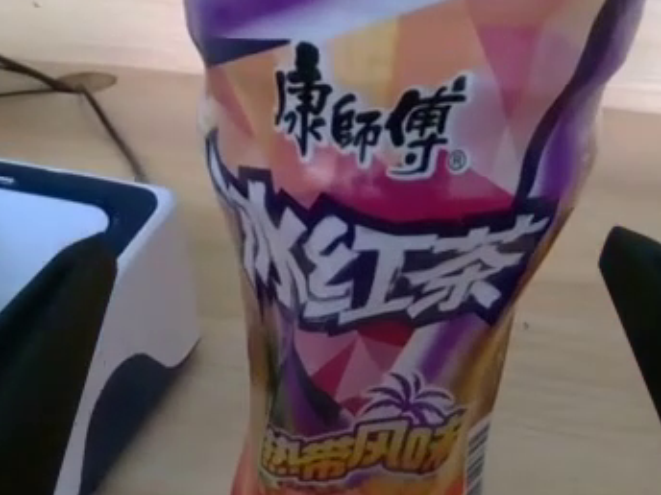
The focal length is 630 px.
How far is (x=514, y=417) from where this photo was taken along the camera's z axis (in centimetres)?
22.1

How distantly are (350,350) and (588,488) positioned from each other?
5.65 inches

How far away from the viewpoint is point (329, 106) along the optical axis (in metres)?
0.072

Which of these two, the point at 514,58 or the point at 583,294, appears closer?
the point at 514,58

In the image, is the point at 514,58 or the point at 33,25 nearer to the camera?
the point at 514,58

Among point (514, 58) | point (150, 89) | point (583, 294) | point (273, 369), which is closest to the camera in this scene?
point (514, 58)

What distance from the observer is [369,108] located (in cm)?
7.1

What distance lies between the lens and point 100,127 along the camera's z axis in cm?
41.5

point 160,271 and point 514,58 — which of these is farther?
point 160,271

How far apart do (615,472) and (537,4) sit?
18.4 centimetres

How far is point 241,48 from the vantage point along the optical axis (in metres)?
0.073

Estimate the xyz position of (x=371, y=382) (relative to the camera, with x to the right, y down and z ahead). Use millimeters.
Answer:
(7, 22, 100)

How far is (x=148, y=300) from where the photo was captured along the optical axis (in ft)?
0.624

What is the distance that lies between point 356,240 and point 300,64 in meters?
0.023

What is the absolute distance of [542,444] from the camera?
21.1cm

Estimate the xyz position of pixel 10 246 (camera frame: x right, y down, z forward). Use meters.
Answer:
(-0.092, 0.000, 0.180)

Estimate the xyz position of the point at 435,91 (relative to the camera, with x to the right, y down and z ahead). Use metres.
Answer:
(0.011, -0.017, 0.069)

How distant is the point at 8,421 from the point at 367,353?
5.0 cm

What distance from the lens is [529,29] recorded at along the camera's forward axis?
66 mm

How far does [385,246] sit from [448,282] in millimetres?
12

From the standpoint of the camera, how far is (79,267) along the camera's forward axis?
105 millimetres

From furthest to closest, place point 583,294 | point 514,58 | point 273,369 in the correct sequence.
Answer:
point 583,294
point 273,369
point 514,58
